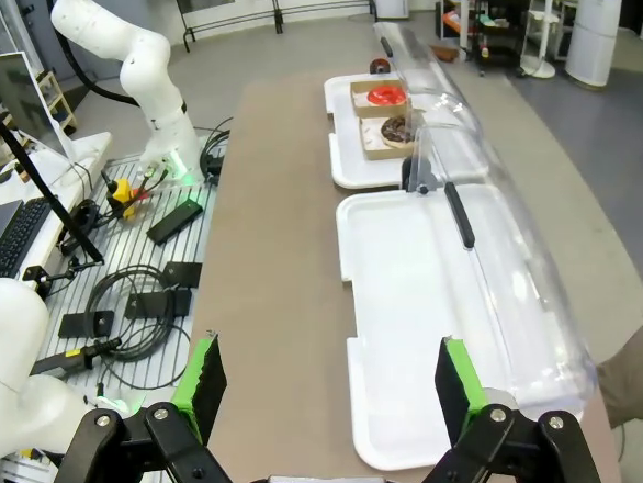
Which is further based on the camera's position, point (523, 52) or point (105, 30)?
point (523, 52)

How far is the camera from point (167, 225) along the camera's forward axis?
0.95 m

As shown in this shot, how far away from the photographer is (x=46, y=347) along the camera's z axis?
29.36 inches

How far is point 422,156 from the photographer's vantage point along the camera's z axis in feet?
2.07

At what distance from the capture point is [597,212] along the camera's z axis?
5.821 ft

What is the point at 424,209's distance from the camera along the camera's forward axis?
685 mm

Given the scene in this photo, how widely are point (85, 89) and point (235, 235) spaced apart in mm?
4335

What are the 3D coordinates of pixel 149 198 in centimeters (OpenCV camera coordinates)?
(-48.3, -12.4, 104.7)

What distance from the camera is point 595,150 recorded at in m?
2.10

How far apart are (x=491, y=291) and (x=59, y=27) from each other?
3.333ft

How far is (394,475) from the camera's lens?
1.359 ft

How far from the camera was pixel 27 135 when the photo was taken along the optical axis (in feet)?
3.36

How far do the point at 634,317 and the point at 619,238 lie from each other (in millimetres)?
468

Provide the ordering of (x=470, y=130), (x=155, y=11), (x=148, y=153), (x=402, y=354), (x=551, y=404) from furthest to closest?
1. (x=155, y=11)
2. (x=148, y=153)
3. (x=470, y=130)
4. (x=402, y=354)
5. (x=551, y=404)

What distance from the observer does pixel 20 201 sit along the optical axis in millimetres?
1030

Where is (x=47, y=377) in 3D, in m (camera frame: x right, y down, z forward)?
(-0.388, 0.191, 0.448)

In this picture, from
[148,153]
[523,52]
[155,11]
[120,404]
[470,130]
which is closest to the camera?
[470,130]

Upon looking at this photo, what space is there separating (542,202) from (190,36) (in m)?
3.96

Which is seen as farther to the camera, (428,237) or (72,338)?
(72,338)

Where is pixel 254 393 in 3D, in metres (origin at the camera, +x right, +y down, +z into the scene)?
(-0.092, 0.208, 0.513)

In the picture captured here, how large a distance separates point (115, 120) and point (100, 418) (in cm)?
359.3

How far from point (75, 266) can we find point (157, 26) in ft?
12.66

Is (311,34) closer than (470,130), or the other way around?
(470,130)
